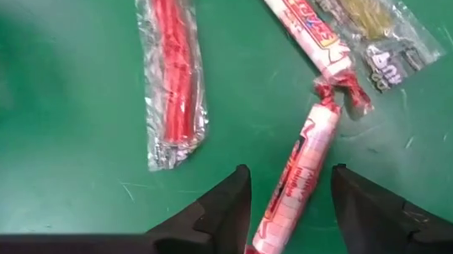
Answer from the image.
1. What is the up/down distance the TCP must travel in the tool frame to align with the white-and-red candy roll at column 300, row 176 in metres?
up 0.003 metres
